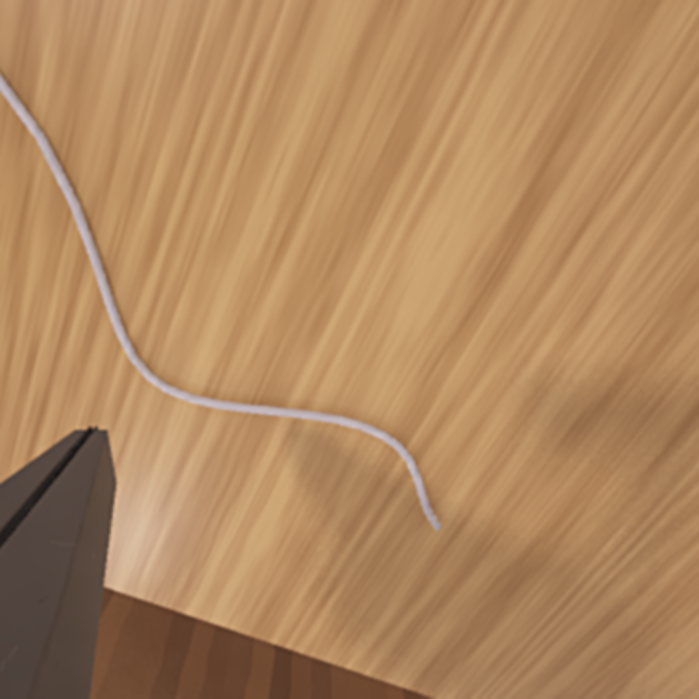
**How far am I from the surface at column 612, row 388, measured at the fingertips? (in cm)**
about 19.1cm

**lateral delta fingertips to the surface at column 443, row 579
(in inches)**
right: 4.6in

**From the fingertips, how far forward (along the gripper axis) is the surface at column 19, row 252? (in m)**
about 0.088m

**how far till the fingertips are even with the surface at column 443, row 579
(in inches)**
about 3.3in

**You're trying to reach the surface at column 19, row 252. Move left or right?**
left

